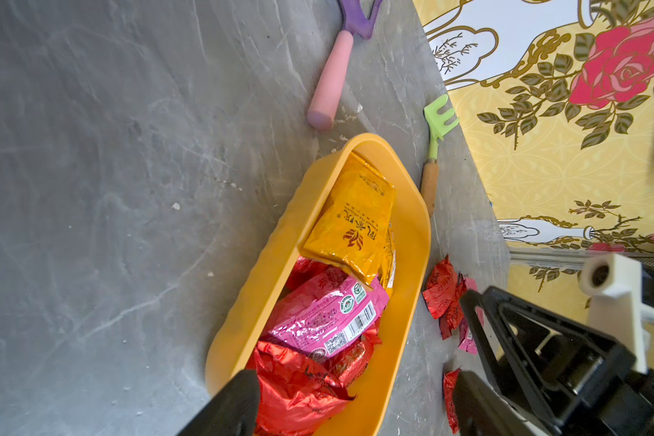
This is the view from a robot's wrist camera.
Does the red sachet @ (305, 395) lie left or right of the jaws?
A) left
B) right
A)
depth of the red sachet @ (305, 395)
A) 7 in
B) 25 in
C) 47 in
D) 13 in
A)
